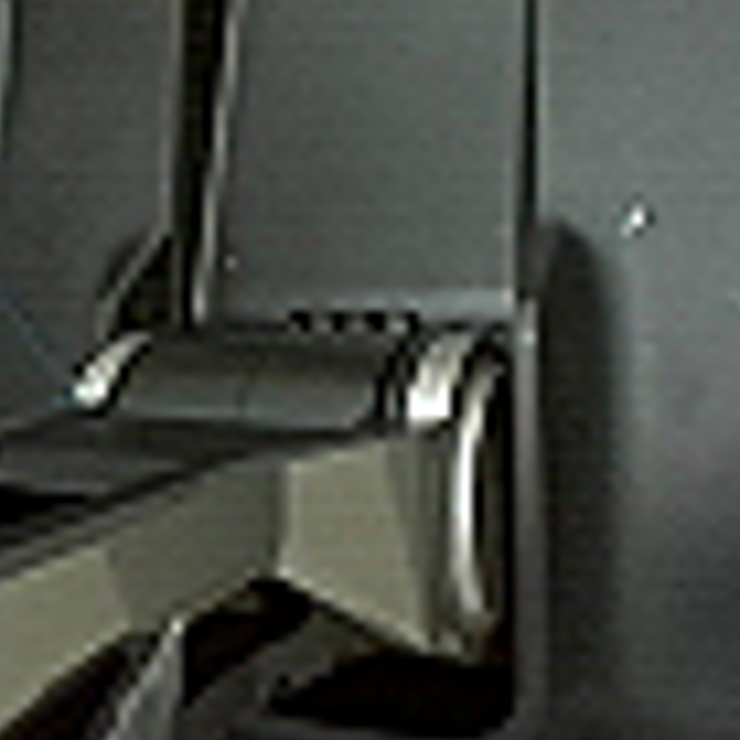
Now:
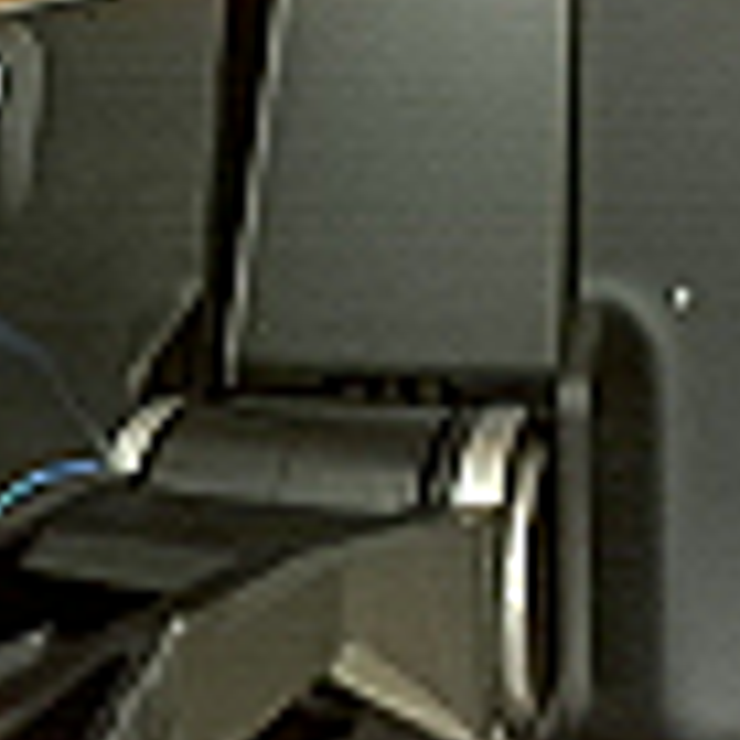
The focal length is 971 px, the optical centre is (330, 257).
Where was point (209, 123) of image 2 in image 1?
[173, 64]
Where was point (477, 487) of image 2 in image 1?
[425, 404]
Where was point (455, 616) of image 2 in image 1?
[405, 522]
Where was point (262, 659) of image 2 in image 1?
[203, 551]
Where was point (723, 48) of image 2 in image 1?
out of view
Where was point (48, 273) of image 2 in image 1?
[20, 218]
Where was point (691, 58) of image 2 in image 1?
out of view
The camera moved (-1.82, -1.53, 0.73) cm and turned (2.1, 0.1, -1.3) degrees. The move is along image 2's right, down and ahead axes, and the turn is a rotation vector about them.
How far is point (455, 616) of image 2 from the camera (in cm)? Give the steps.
In image 1: (405, 522)
Lens distortion: small
With the camera's turn undone = (405, 522) rotated by (-2.1, -0.1, 1.3) degrees = (398, 562)
Shift in x = 398 - 455 = -57 px
Pixels from centre = 398 - 330 = 68 px
Depth = (focal length * move right - pixels from centre * move ahead) / shift = (971 * (-1.82) - 68 * 0.73) / (-57) = (-1767.22 - 49.64) / (-57) = -1816.86 / (-57) = 31.9 cm
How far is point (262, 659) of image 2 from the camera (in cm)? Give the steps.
In image 1: (203, 551)
Lens distortion: small
With the camera's turn undone = (203, 551) rotated by (-2.1, -0.1, 1.3) degrees = (193, 587)
Shift in y = 587 - 659 = -72 px
Pixels from centre = 587 - 257 = 330 px
Depth = (focal length * move down - pixels from centre * move ahead) / shift = (971 * (-1.53) - 330 * 0.73) / (-72) = (-1485.63 - 240.9) / (-72) = -1726.53 / (-72) = 24.0 cm
